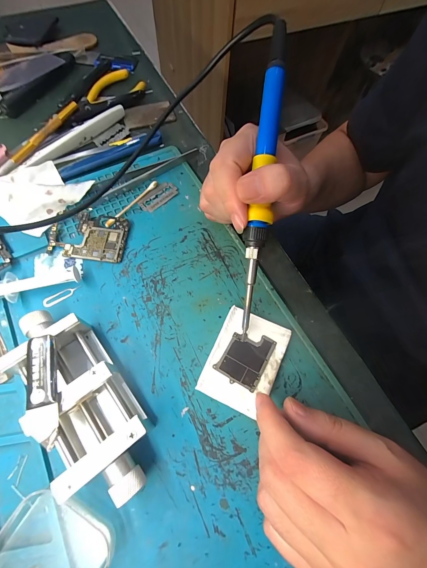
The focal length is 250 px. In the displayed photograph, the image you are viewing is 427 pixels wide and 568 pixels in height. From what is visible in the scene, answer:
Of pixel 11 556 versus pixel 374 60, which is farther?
pixel 374 60

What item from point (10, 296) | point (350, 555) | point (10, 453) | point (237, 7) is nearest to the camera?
point (350, 555)

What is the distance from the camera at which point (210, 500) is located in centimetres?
16.2

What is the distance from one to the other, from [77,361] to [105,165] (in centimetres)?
20.8

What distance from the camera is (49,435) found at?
145 mm

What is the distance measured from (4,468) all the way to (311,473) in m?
0.195

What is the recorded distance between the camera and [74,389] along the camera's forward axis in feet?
0.524

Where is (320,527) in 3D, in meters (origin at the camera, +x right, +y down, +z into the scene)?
(0.051, 0.117, 0.118)

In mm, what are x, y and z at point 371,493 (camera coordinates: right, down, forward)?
(72, 96, 113)

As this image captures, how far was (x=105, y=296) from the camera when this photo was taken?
0.719 feet

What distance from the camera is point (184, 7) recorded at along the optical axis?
83.2cm

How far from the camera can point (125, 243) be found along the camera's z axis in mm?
240

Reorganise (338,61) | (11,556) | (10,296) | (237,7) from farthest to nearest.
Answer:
1. (338,61)
2. (237,7)
3. (10,296)
4. (11,556)

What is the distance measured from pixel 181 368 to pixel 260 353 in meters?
0.063

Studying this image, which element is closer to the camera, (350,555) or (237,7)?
(350,555)

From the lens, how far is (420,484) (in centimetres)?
12.8

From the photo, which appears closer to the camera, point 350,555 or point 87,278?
point 350,555

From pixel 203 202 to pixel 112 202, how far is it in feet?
0.352

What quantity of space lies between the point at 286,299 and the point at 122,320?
0.468 ft

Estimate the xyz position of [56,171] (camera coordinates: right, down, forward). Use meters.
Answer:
(-0.161, -0.115, 0.265)

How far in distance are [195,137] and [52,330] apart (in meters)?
0.258

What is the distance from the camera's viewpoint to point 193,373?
19.5 centimetres

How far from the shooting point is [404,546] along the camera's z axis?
4.11 inches
